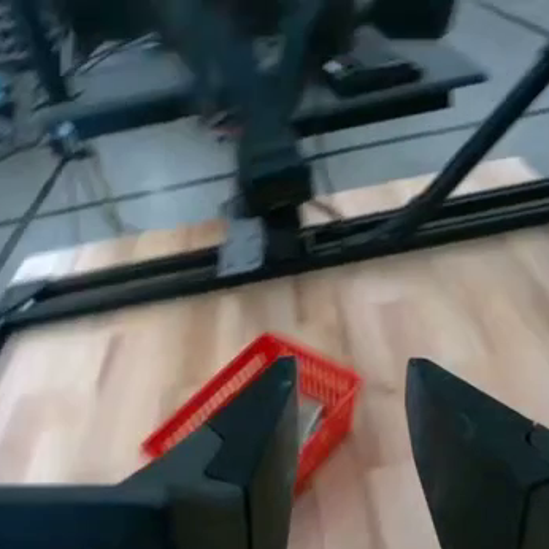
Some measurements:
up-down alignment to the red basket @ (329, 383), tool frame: 0.174 meters down
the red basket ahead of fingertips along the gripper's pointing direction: 0.299 meters
